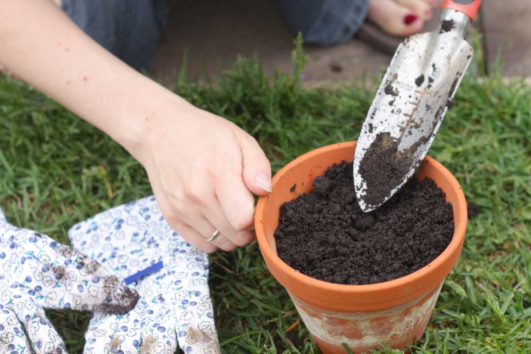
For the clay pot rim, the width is 14.5 cm.
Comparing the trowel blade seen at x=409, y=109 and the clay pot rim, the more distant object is the trowel blade.
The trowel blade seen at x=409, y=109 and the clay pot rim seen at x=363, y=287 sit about 17.4 cm from each other.
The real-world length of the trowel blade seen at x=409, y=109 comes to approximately 17.5 cm.
